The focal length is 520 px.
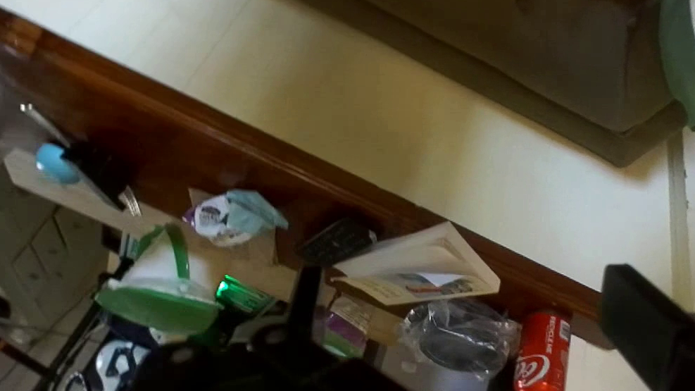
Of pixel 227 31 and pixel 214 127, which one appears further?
pixel 227 31

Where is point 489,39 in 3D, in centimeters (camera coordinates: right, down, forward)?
(22.6, -24.7, 82.3)

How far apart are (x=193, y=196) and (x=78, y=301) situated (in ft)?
9.093

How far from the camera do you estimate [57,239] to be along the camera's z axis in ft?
8.503

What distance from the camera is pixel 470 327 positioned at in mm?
687

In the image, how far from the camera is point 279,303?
164.0 cm

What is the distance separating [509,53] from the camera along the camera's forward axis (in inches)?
32.54

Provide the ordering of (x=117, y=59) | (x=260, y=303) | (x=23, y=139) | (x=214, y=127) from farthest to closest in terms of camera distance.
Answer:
(x=260, y=303)
(x=23, y=139)
(x=117, y=59)
(x=214, y=127)

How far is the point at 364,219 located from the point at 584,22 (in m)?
0.473

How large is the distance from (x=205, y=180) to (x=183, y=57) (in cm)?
19.5

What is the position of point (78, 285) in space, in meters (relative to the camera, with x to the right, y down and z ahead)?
(-1.533, 0.518, 2.997)

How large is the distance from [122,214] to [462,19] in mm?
849

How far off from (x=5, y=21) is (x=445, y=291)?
0.626 metres

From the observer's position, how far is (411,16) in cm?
84.5

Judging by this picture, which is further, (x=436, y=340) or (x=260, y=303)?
(x=260, y=303)

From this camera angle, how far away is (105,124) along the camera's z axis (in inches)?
26.70

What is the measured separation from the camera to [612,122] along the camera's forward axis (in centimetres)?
85.7

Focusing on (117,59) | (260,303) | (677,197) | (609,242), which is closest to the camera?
(117,59)

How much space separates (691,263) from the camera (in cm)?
83.6

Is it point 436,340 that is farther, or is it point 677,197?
point 677,197

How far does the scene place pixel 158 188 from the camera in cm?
76.5

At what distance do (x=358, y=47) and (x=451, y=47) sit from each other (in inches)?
6.20

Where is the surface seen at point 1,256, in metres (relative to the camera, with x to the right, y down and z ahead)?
(-1.415, 0.250, 2.166)
